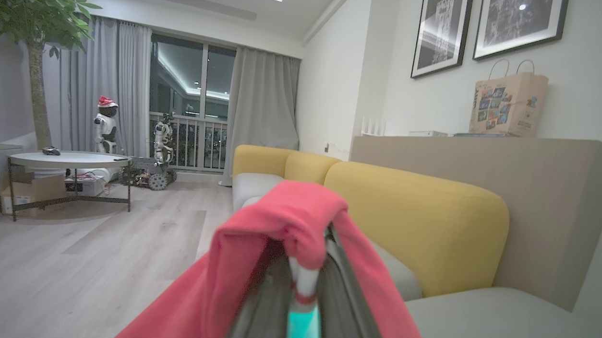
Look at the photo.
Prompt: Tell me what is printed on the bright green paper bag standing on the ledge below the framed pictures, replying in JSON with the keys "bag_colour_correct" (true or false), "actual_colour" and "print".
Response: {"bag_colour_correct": false, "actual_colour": "brown", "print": "a patch of small blue and orange-toned pictures, with some lettering"}

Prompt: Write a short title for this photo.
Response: A gripper holds a piece of cloth in a lounge.

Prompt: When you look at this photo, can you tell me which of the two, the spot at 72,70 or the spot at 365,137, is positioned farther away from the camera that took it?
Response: The spot at 72,70.

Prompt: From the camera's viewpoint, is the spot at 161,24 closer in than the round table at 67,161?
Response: No.

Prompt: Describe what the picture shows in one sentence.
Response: A gripper holding a pinkish-red cloth is in front of a yellow and grey sofa in a room with a wooden floor, a table, a potted tree, robots near a curtained window and framed pictures on the wall.

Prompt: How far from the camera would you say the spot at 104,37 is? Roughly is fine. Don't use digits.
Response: Nine feet.

